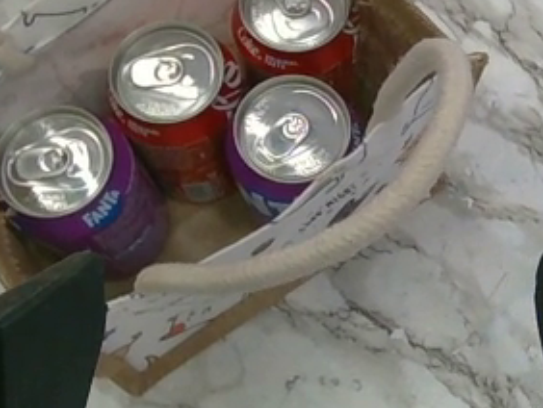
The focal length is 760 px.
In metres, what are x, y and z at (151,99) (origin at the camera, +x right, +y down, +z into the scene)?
(-0.055, -0.049, 0.359)

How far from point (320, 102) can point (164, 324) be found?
13.2 centimetres

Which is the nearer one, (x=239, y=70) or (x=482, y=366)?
(x=239, y=70)

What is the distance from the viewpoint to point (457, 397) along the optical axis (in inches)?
16.55

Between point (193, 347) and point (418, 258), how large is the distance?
13.9cm

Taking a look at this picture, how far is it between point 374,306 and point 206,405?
10.8cm

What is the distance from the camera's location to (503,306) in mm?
433

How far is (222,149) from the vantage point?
1.268 feet

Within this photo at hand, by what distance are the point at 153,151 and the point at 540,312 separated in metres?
0.261

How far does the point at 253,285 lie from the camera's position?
0.762 feet

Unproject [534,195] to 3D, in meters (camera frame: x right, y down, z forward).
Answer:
(0.161, -0.005, 0.451)

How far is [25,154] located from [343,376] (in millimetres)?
206

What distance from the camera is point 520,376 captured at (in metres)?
0.421

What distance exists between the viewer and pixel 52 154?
14.06 inches

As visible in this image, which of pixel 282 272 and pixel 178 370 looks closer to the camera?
pixel 282 272

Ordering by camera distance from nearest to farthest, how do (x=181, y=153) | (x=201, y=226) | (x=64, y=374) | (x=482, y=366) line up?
(x=64, y=374) < (x=181, y=153) < (x=482, y=366) < (x=201, y=226)

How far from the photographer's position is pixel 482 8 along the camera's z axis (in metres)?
0.490

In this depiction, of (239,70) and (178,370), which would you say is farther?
(178,370)

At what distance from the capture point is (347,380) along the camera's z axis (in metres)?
0.428

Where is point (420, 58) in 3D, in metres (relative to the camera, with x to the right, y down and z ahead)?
(0.052, -0.051, 0.259)

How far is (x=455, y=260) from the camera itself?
44.3 centimetres

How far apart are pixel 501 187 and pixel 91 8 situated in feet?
0.843

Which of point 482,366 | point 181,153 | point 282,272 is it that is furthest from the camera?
point 482,366
